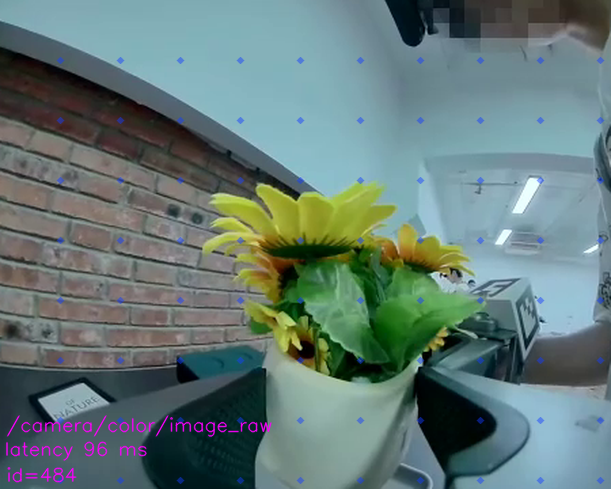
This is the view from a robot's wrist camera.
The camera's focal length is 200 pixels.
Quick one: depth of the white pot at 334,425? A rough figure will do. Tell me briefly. 7 centimeters or so.
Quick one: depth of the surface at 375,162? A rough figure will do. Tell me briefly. Roughly 115 centimeters from the viewpoint.
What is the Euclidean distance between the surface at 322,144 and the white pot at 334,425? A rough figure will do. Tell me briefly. ~87 centimeters
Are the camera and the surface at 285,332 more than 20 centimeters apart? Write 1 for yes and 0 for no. 0
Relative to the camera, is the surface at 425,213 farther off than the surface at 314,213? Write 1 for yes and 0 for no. 1
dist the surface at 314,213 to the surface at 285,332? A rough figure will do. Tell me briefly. I'd say 6 centimeters.
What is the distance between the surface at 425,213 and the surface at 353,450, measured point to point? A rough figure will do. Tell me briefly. They're about 157 centimeters apart.
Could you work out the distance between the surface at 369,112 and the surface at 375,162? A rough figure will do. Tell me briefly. They're about 31 centimeters apart.
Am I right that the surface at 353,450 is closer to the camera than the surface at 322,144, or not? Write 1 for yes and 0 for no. 1
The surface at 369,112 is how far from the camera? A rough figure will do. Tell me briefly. It's about 109 centimeters away.
